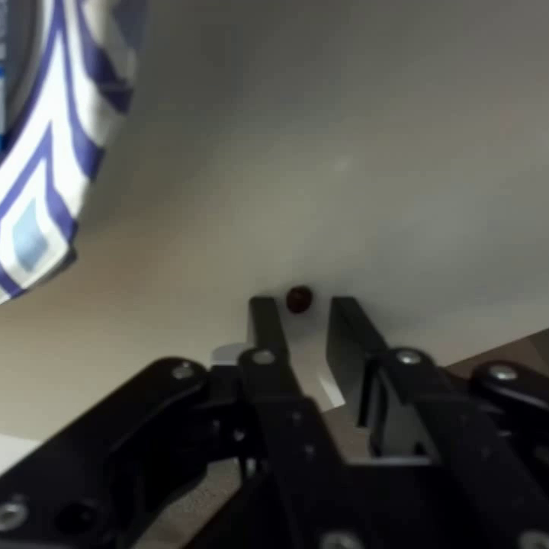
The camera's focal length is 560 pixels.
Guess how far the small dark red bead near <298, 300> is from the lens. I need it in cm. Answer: approximately 17.0 cm
